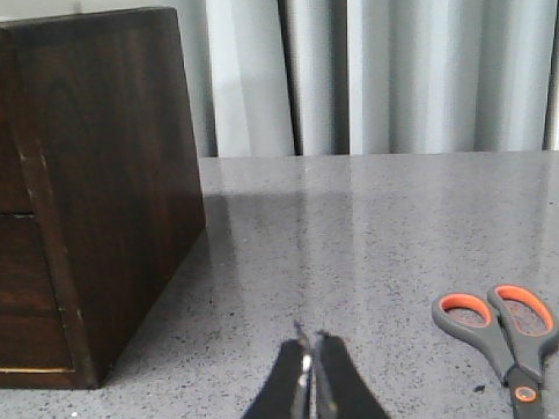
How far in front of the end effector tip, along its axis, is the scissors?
~16.9 cm
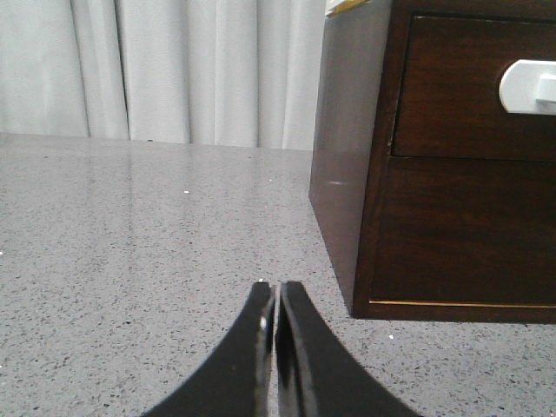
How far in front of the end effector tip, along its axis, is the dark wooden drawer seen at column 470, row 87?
~15.7 cm
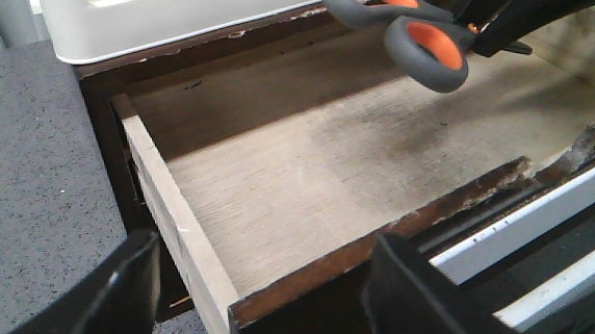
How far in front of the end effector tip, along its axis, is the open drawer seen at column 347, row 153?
~20.7 cm
